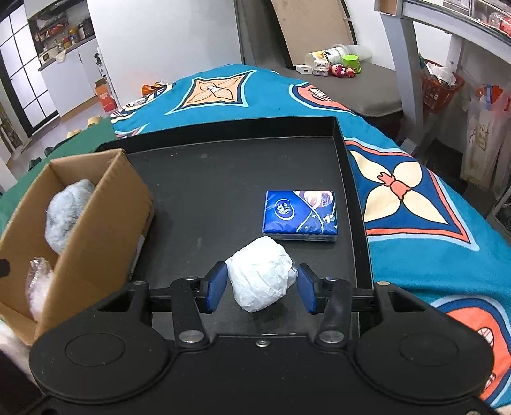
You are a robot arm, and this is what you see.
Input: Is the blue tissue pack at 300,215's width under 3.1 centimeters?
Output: No.
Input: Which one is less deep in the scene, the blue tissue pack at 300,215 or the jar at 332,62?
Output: The blue tissue pack.
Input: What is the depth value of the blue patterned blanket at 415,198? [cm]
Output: 24.2 centimeters.
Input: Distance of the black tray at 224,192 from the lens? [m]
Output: 0.277 meters.
